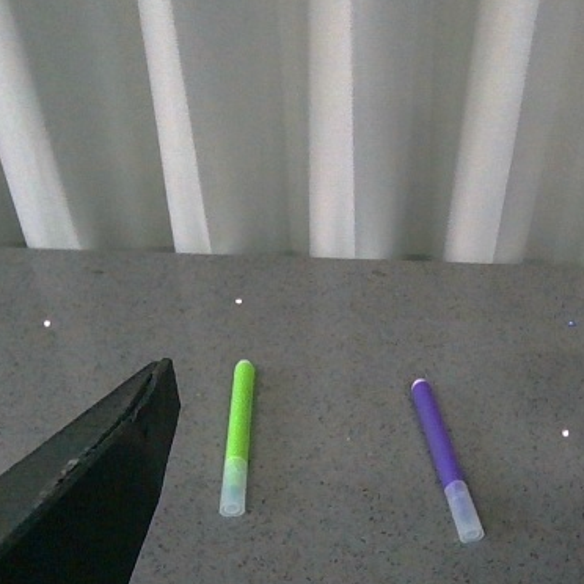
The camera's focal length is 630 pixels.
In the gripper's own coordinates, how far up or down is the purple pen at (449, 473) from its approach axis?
down 26.6 centimetres
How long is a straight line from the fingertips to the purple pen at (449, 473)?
34.3 centimetres
